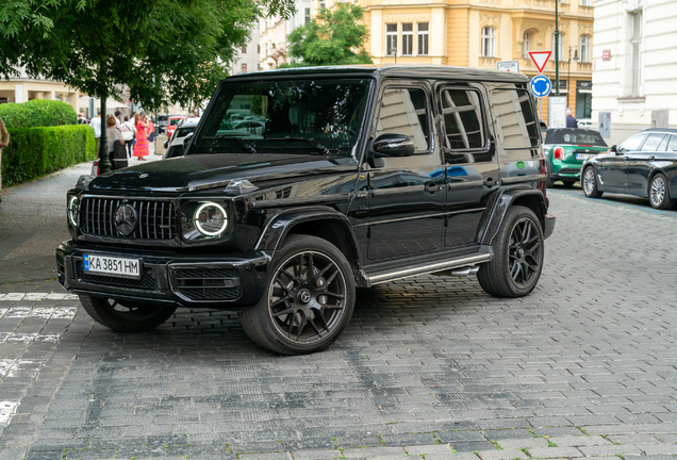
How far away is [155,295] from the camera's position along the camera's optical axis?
19.4 ft

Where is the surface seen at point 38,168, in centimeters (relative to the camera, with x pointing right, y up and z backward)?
(-757, 155, -2348)

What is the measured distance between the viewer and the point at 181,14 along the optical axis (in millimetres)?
11359

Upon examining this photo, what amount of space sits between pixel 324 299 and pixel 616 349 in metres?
2.09

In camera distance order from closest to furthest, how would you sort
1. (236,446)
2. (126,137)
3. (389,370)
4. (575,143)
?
(236,446), (389,370), (575,143), (126,137)

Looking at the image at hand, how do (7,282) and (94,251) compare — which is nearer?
(94,251)

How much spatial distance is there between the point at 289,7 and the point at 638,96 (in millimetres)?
20570

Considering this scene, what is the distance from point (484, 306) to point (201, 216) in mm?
3246

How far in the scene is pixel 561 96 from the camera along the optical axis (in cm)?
2738

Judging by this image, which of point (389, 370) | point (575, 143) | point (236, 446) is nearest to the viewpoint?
point (236, 446)

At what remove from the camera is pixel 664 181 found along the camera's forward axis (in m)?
17.7

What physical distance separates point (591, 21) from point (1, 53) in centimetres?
6474

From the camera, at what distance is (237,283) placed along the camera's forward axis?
5.78 m

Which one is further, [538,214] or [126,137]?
[126,137]

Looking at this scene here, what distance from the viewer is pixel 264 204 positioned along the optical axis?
5.91 meters

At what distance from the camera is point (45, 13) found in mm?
8648

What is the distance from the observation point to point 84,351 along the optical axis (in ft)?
21.1

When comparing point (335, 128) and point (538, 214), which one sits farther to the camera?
point (538, 214)

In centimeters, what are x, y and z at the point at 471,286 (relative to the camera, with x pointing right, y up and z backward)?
(131, -56, -920)

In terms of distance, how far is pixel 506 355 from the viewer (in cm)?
634

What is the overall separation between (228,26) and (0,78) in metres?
4.31

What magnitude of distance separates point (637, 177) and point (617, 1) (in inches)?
635

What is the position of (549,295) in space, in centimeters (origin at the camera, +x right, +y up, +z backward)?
(198, -61, -870)
